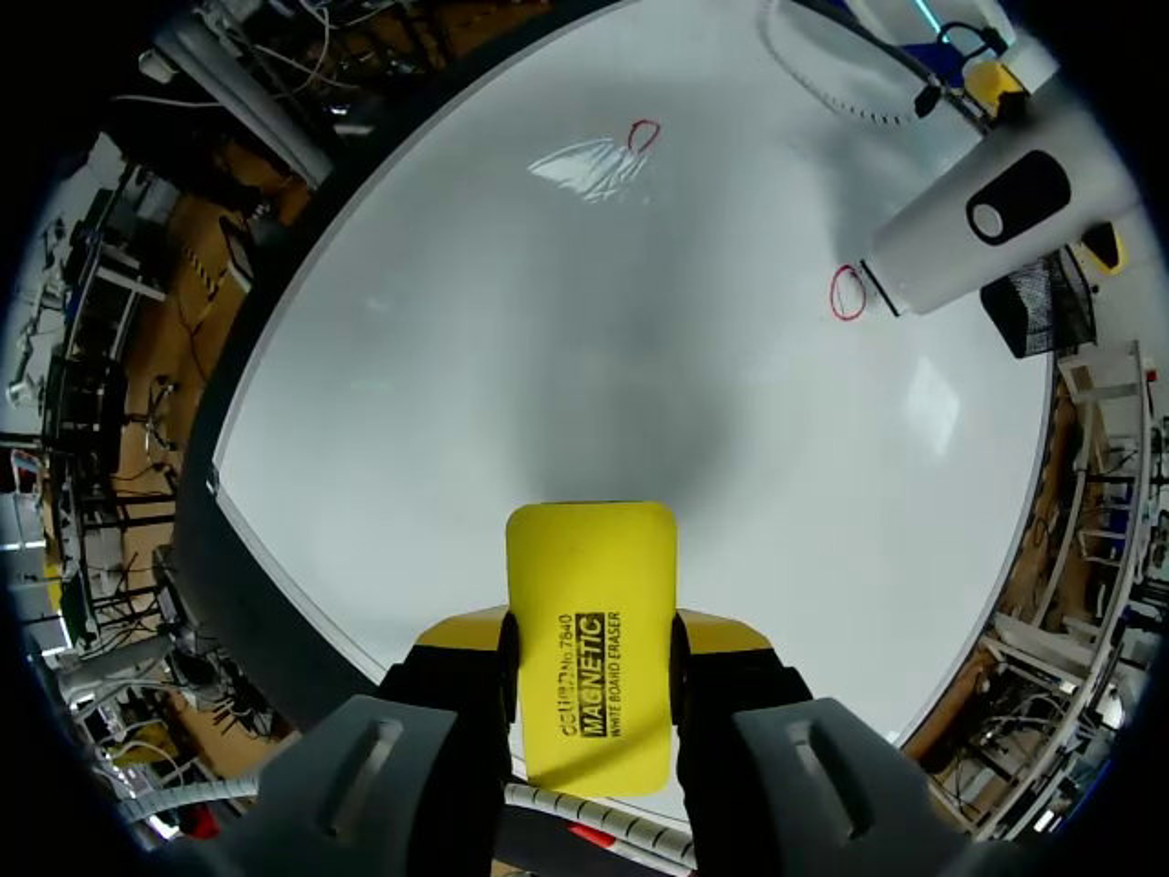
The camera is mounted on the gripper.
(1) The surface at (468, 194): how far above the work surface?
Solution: 0 mm.
